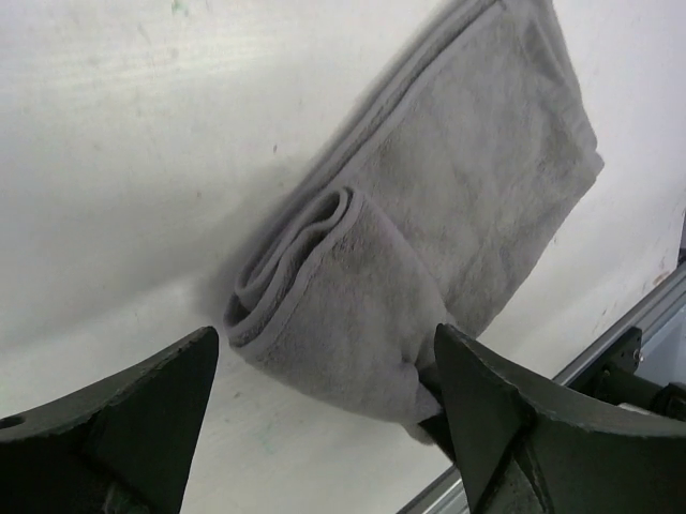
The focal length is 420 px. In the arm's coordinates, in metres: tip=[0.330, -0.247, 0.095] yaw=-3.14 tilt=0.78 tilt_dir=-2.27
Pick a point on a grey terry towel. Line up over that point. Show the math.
Grey terry towel: pixel (418, 227)
Where the gripper would land: (254, 277)
Gap right in the image ≈ 0.120 m
Gap up in the image ≈ 0.010 m
Image right, in the arm's axes = (cos(yaw), sin(yaw)) = (cos(-3.14), sin(-3.14)) = (-1.000, -0.002)
Image up, in the arm's axes = (-sin(yaw), cos(yaw)) = (0.002, -1.000)
Move = gap right · image right + gap up · image up = 0.120 · (-1.000, -0.002) + 0.010 · (0.002, -1.000) = (-0.120, -0.010) m
New position = tip + move = (0.330, -0.247) + (-0.120, -0.010) = (0.210, -0.257) m
Length of the move = √((-0.120)² + (-0.010)²) = 0.120 m
Lined up before moving (within 0.02 m)? 0.120 ≥ 0.02, so no
